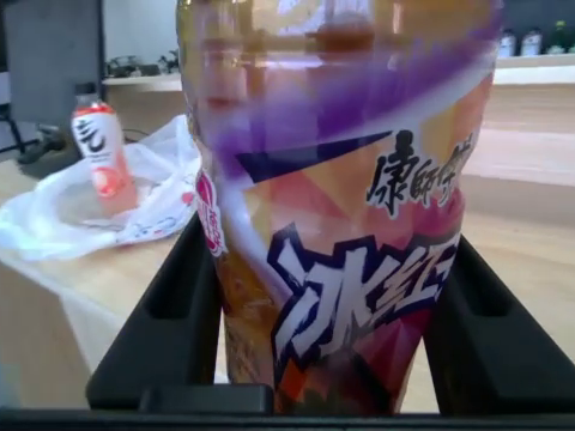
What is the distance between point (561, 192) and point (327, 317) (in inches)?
24.01

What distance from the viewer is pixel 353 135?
0.199 ft

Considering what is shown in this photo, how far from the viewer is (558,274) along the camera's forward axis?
0.398 m

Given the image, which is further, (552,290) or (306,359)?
(552,290)

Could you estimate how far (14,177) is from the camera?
3.353 ft

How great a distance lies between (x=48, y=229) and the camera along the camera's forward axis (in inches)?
23.15

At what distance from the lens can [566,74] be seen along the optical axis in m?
0.461

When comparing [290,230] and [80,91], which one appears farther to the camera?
[80,91]

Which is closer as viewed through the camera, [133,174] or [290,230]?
[290,230]

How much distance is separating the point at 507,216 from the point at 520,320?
1.637 feet

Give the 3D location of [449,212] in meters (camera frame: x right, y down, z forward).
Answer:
(0.031, -0.001, 0.075)

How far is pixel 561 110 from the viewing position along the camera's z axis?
0.536m

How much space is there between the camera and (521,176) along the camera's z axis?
604mm

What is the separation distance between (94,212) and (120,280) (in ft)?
0.848

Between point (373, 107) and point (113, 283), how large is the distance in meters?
0.500

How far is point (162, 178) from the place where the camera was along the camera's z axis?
781mm

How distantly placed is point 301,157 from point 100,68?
0.870 meters

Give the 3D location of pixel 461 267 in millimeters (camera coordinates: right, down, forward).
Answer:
(43, 13, 96)

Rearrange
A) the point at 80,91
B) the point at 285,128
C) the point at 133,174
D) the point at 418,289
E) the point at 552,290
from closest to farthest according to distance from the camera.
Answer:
1. the point at 285,128
2. the point at 418,289
3. the point at 552,290
4. the point at 80,91
5. the point at 133,174

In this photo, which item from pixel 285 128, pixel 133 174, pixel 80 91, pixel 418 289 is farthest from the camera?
pixel 133 174

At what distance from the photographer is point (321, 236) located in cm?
6.9

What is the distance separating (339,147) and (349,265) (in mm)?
22

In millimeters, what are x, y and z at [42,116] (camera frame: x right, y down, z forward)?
(-623, -251, 990)
